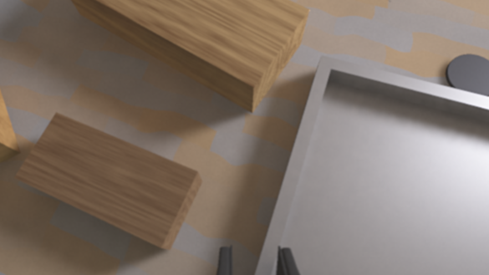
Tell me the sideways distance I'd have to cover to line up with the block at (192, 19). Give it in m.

About 0.025m left, I think.

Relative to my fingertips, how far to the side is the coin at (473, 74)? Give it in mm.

Something like 103mm right.

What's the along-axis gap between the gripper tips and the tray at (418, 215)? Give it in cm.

The tray at (418, 215): 2.5cm.

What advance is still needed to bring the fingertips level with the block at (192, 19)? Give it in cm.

Close to 6.5cm.

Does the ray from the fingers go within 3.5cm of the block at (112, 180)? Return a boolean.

False

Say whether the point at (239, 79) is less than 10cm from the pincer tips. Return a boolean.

True

